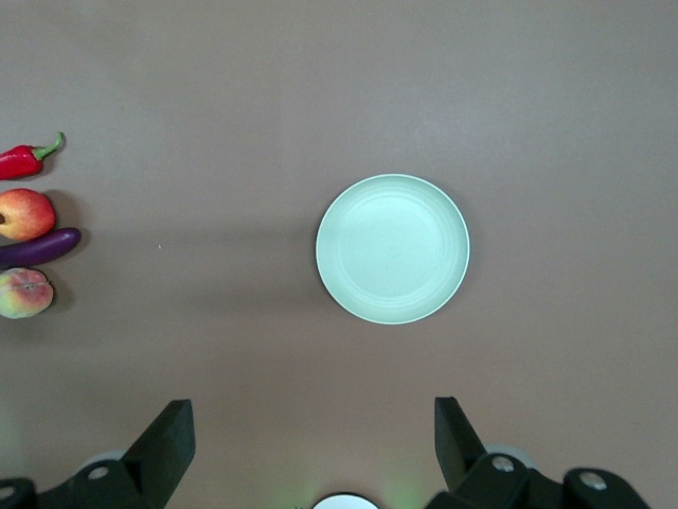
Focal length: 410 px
I want to know how far pixel [467, 58] is from the camera.
(A) 22.2 in
(B) 65.3 in
(C) 12.9 in
(D) 38.1 in
Answer:
A
From this vantage point, how far off is pixel [429, 186]?
(A) 5.4 in
(B) 8.7 in
(C) 23.0 in
(D) 14.2 in
Answer:
C
Do you think pixel [367, 487] or pixel [446, 187] is closer to the camera?
(A) pixel [446, 187]
(B) pixel [367, 487]
Answer:
A
What's the depth of pixel [25, 260] in this frame?
(A) 24.9 in
(B) 12.9 in
(C) 48.0 in
Answer:
A
